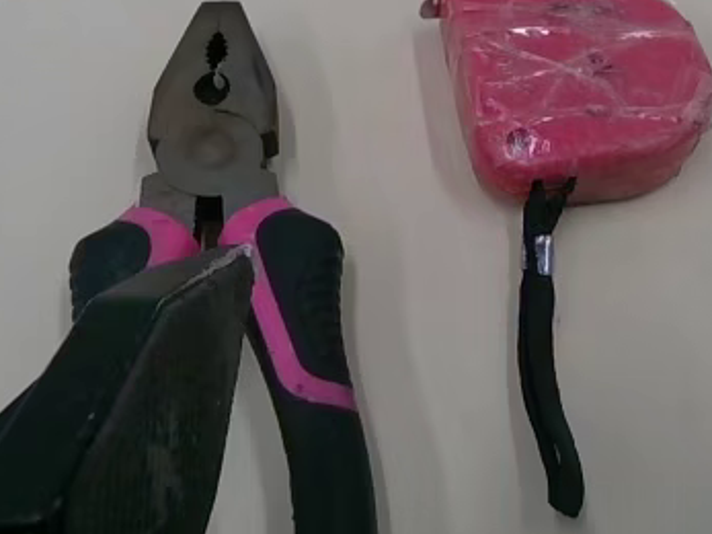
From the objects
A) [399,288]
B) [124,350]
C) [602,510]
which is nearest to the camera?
[124,350]

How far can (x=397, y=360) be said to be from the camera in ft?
0.504

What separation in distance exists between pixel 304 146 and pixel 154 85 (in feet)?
0.129

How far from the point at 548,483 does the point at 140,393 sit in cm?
8.9

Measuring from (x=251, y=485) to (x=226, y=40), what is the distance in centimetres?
9.3

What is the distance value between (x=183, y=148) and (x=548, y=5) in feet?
0.280

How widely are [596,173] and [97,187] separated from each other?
10.3 cm

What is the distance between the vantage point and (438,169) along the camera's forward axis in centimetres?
17.5

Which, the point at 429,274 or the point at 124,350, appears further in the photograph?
the point at 429,274

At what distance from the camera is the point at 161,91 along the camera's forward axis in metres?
0.171

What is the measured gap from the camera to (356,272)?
16.4cm

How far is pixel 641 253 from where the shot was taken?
163 mm

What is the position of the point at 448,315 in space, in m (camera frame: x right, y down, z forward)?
(0.018, 0.009, 0.158)

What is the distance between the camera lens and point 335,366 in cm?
13.8

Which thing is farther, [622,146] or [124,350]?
[622,146]

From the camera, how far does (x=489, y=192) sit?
0.172m

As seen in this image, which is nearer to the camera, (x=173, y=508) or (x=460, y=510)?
(x=173, y=508)

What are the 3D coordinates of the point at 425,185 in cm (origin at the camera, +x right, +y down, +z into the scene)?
(1.5, -1.7, 17.4)

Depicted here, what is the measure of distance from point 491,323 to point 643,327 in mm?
30

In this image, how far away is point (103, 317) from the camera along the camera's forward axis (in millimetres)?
78

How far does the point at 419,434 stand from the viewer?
0.146 m

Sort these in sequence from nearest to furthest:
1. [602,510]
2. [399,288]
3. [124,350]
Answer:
[124,350] → [602,510] → [399,288]

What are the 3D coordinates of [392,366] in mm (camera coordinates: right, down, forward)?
(7, 18, 153)
